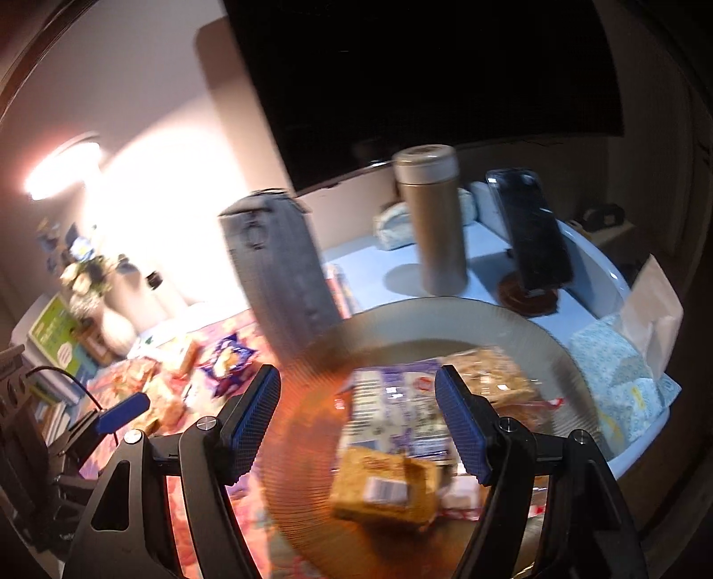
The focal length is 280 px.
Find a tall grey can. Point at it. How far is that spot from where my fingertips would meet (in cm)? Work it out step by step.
Where the fingertips would meet: at (356, 372), depth ~ 12.9 cm
Tall grey can: at (281, 276), depth ~ 24.4 cm
Forward = object depth - fingertip depth = 24.4 - 12.9 = 11.5 cm
Right of the fingertips ~ -6.7 cm
Down from the fingertips ~ -5.5 cm
Distance = sqrt(forward**2 + right**2 + down**2) = sqrt(11.5**2 + (-6.7)**2 + (-5.5)**2) = 14.4 cm
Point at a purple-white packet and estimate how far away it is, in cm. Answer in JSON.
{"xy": [396, 410], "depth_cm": 20.7}
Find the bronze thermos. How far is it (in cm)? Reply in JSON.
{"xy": [434, 218], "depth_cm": 29.3}
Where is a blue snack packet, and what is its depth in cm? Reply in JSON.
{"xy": [230, 361], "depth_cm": 32.9}
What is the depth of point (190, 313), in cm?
52.6
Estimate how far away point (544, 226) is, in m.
0.263
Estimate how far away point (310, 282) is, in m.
0.256
